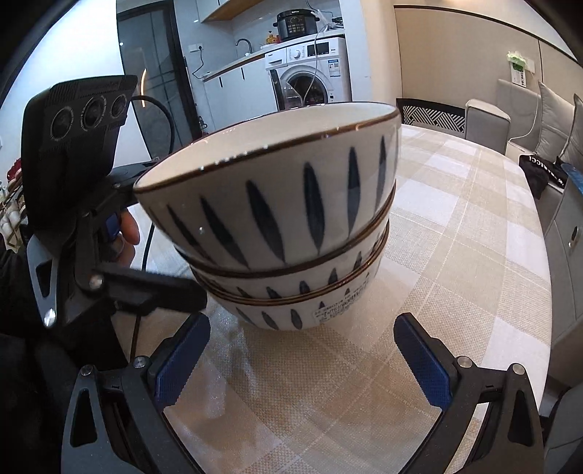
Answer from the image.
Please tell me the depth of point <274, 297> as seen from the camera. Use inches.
3.3 inches or so.
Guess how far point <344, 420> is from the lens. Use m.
Somewhere near 0.099 meters.
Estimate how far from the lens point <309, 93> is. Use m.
It's roughly 1.072 meters from the lens.
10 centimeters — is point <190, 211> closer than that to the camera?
yep
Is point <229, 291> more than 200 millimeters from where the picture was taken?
nope
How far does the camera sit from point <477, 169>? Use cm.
Maybe 28.4 centimeters.
